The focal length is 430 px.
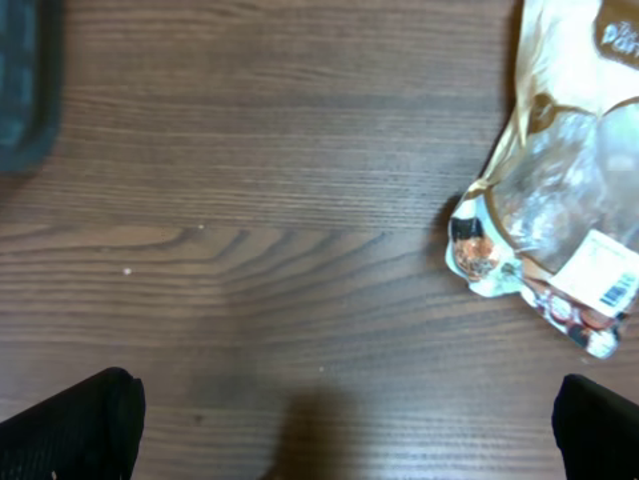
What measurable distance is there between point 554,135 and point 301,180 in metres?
0.15

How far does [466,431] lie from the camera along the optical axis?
0.913 ft

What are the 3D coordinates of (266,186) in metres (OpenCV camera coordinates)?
(-0.034, -0.036, 0.290)

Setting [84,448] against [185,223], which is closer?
[84,448]

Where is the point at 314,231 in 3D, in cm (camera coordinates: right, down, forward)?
(-0.3, -0.6, 28.7)

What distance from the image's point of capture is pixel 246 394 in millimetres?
292

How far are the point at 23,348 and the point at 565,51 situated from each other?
39.8 centimetres

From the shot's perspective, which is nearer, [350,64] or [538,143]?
[538,143]

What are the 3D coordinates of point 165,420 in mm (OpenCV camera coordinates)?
(-104, 122, 297)

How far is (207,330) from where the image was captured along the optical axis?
29.4 cm

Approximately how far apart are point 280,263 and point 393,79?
14.3 centimetres

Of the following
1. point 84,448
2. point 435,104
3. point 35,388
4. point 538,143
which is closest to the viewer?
point 84,448

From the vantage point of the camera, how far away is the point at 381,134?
0.930 ft

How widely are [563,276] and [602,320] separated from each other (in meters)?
0.04

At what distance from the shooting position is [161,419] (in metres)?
0.30

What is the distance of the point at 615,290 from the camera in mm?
237

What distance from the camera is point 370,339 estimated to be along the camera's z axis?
28.4 cm

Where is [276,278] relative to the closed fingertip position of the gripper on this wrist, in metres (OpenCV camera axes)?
(-0.033, -0.009, 0.195)

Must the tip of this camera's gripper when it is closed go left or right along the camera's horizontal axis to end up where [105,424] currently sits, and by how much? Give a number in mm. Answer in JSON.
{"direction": "left", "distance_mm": 47}

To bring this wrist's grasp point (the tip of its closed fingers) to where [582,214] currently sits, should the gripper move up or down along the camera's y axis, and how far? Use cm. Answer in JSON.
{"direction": "up", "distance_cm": 4.9}

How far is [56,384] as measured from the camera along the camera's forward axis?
30.4cm

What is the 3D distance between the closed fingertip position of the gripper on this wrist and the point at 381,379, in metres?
0.20

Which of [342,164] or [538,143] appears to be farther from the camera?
[342,164]

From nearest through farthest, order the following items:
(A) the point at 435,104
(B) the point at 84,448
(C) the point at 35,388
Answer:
(B) the point at 84,448
(A) the point at 435,104
(C) the point at 35,388

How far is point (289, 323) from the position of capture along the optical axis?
28.9cm

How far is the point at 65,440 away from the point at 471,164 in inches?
10.31

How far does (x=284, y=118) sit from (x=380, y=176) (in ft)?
0.24
